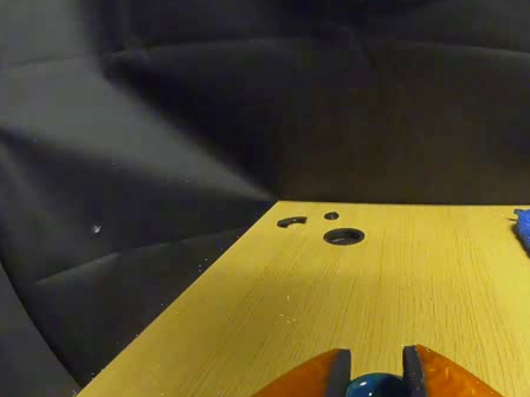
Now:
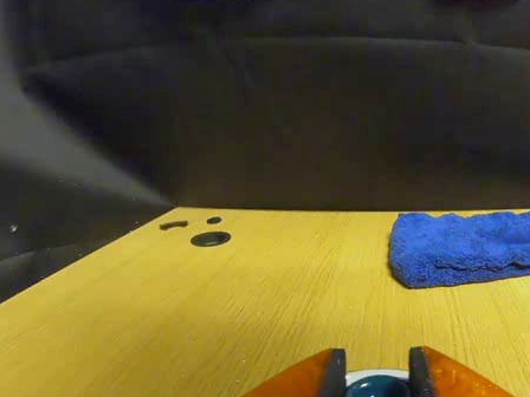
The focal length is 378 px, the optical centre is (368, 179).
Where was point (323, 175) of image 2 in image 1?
[448, 173]
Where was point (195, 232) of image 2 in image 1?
[323, 228]
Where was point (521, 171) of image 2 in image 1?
out of view
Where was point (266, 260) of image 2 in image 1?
[415, 256]
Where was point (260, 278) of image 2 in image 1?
[425, 274]
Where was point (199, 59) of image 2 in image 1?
[336, 56]
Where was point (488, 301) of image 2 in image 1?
out of view
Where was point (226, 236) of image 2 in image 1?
[358, 233]
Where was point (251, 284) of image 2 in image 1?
[421, 281]
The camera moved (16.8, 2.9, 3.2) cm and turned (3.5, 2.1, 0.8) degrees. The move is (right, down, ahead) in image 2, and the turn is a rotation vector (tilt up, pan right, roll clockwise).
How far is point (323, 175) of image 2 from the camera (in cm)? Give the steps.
Same point in image 1: (448, 173)
Lens distortion: small
With the camera's turn undone = (448, 173) rotated by (-3.5, -2.1, -0.8) degrees = (434, 195)
Disparity in x = 434 − 323 = 111 px
Pixels from centre = 434 − 368 = 66 px
Depth = (focal length × move right − pixels from centre × move ahead) ÷ disparity = (378 × 16.8 − 66 × 3.2) ÷ 111 = (6350.4 − 211.2) ÷ 111 = 6139.2 ÷ 111 = 55.3 cm
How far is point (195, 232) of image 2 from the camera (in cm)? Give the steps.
Same point in image 1: (323, 228)
Lens distortion: too large to triangulate
Depth ≈ 51.8 cm
